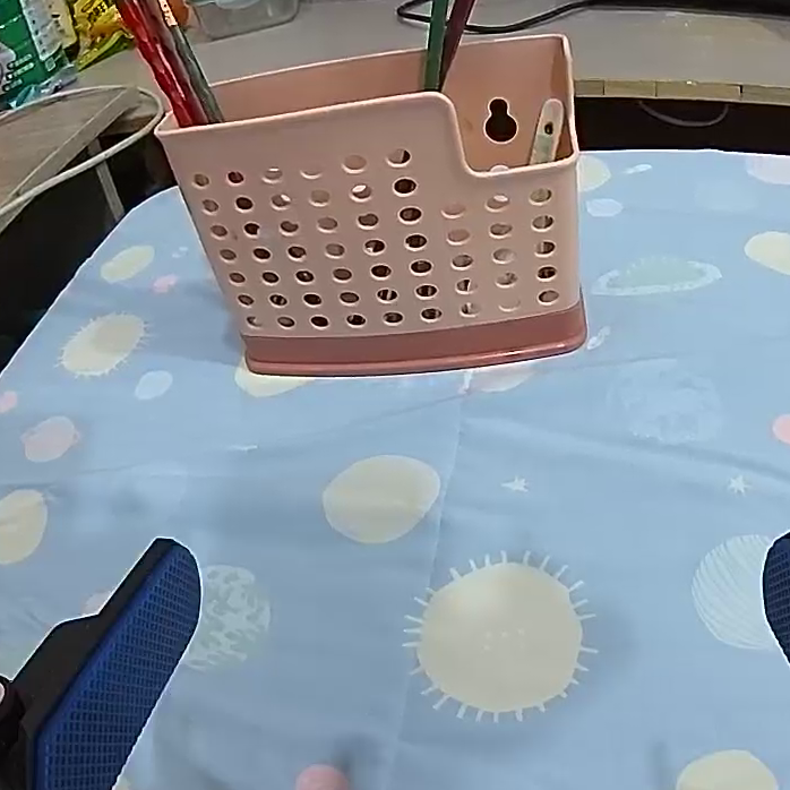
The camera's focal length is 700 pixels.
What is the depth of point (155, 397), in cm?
36.4
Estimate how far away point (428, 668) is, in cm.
24.1
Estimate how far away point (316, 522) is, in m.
0.294
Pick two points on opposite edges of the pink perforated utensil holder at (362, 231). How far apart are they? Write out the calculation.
Physical size ≈ 15.8 cm
Opposite edges: (358, 57), (402, 371)
Apparent size = √((402 − 358)² + (371 − 57)²) = 317 px
